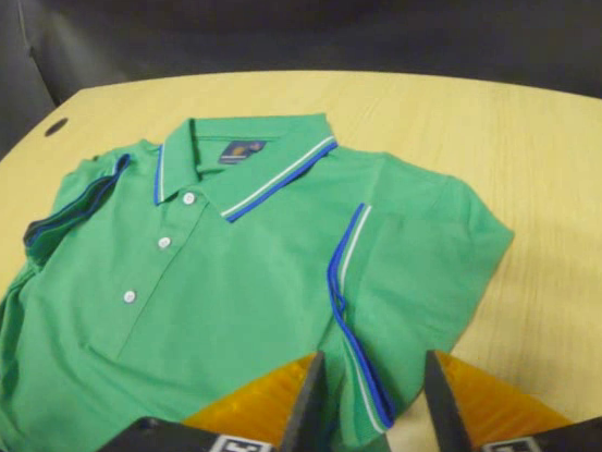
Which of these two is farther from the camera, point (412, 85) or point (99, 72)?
point (99, 72)

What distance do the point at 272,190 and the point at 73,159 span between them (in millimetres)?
310

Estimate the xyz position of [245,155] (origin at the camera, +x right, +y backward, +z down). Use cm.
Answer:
(-4.6, -28.1, -6.4)

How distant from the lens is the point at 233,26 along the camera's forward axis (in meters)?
0.43

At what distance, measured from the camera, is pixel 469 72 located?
340 mm

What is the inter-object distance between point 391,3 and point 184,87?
29.1cm

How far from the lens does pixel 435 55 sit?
13.49 inches

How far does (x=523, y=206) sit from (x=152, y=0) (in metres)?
0.61

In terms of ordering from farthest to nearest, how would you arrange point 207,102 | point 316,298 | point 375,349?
point 207,102 > point 316,298 > point 375,349

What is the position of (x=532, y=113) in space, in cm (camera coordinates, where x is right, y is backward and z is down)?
(19.2, -24.4, -11.1)

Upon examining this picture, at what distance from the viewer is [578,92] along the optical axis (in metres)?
0.28

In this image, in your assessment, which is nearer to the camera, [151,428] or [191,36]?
[151,428]

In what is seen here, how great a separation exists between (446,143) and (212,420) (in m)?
0.24

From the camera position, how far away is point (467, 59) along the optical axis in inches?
12.88

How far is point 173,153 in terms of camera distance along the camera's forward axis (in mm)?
297

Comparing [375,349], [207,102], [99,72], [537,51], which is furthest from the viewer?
[99,72]

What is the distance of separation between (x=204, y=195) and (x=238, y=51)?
333 mm

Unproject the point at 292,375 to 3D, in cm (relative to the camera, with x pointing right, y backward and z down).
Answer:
(-0.5, -12.4, 6.3)

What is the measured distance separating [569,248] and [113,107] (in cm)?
59.1

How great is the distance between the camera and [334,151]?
26.0cm

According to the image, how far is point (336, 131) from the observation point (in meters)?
0.28

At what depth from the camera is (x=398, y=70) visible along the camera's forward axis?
384 millimetres

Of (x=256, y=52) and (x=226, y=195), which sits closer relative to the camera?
(x=226, y=195)
